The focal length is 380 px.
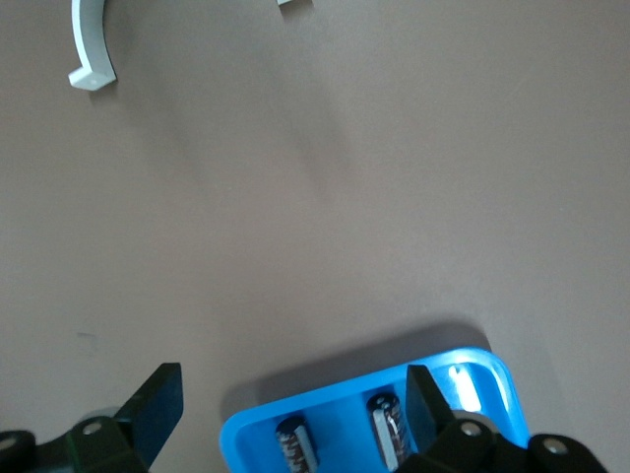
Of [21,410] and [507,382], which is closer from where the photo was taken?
[507,382]

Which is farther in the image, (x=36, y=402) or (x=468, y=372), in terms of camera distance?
(x=36, y=402)

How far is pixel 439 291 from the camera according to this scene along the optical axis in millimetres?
332

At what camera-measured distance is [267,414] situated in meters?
0.34

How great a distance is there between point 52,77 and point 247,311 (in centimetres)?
26.2

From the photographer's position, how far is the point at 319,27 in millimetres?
296

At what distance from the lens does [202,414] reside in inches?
14.94

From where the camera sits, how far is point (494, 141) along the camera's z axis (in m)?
0.30

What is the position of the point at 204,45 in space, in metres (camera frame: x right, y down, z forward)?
(-0.092, -0.157, 0.306)

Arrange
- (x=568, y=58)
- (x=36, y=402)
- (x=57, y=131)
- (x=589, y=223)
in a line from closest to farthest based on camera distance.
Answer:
(x=568, y=58) → (x=589, y=223) → (x=57, y=131) → (x=36, y=402)

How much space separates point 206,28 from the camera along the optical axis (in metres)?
0.30

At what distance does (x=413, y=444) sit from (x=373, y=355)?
90 millimetres

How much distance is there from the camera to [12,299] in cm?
37.0

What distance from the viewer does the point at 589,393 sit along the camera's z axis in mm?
339

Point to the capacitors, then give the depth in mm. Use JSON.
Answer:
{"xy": [296, 443], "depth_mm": 342}

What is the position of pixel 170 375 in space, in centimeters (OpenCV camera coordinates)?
(-5.4, 5.0, 13.9)

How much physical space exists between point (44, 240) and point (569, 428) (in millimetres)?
517

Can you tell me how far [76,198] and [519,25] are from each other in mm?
394
